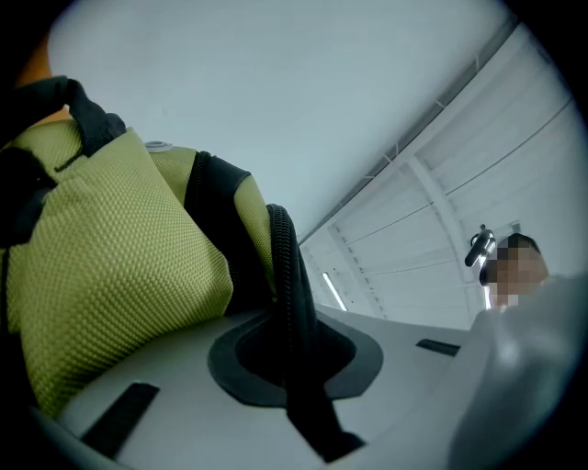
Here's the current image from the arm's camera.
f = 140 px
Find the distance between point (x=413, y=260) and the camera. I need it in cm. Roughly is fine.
Looks like 160 centimetres.
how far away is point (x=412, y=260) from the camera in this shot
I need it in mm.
About 1628 millimetres.
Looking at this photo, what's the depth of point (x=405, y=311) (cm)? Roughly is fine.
Roughly 185 centimetres from the viewpoint.
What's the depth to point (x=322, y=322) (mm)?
78 millimetres or so.
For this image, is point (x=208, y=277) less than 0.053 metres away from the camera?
No
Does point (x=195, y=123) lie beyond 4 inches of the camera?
Yes
